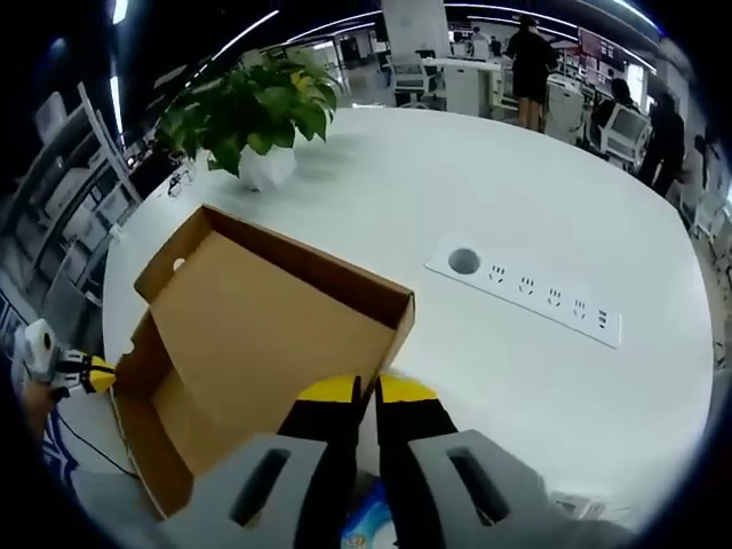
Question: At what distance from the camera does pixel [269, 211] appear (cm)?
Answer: 44.1 centimeters

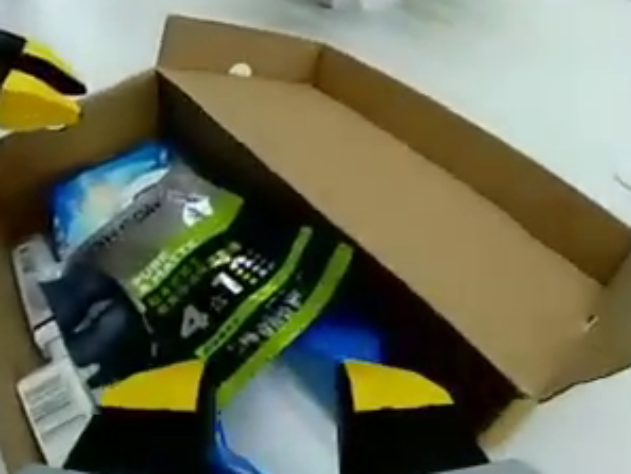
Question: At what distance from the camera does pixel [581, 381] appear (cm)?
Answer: 11.9 centimeters

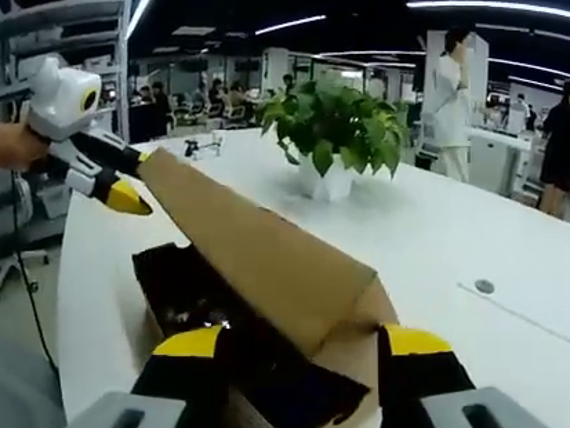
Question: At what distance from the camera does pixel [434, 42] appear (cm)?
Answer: 436.8 centimeters

